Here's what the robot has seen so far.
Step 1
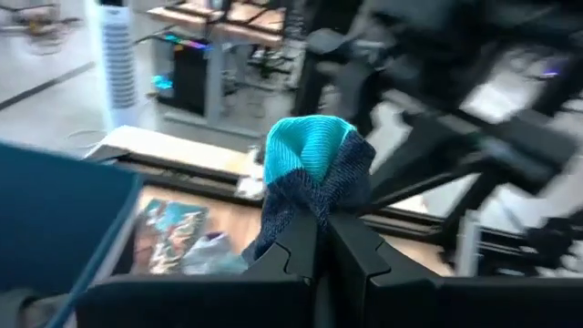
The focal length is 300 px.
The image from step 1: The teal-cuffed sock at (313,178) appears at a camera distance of 10.3 cm.
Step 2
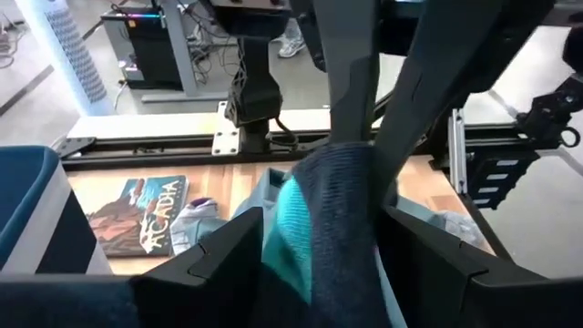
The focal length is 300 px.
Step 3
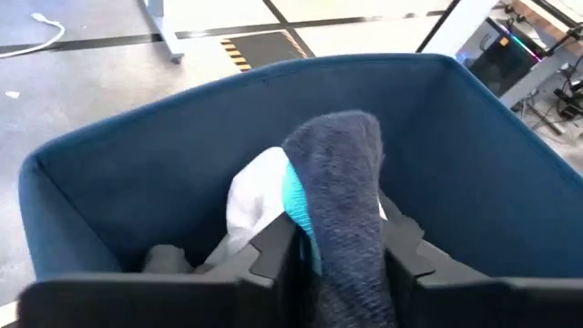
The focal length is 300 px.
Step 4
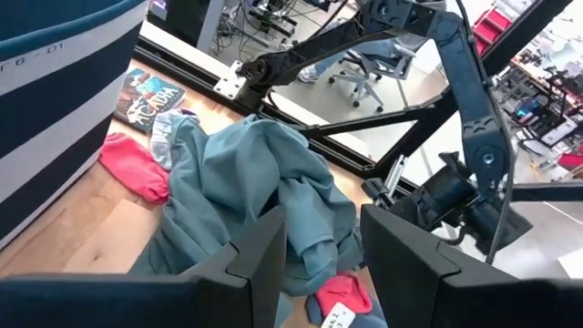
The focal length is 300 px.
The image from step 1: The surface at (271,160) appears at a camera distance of 10.9 cm.
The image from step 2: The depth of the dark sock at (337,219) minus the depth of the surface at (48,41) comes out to -119.1 cm.
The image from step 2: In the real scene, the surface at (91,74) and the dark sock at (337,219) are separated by 179.4 cm, point to point.
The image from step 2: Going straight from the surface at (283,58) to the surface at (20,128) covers 202.6 cm.
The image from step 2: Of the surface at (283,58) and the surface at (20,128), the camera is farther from the surface at (283,58).
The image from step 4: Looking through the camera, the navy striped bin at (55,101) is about 23.3 cm away.
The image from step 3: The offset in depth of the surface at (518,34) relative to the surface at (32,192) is 166.9 cm.
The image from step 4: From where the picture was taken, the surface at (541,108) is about 463.6 cm away.
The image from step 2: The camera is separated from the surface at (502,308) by 5.0 cm.
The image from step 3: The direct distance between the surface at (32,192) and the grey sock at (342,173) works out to 13.0 cm.
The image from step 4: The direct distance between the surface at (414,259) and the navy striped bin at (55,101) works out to 28.4 cm.
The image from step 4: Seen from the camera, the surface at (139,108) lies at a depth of 52.4 cm.
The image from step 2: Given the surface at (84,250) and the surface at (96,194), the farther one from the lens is the surface at (96,194).
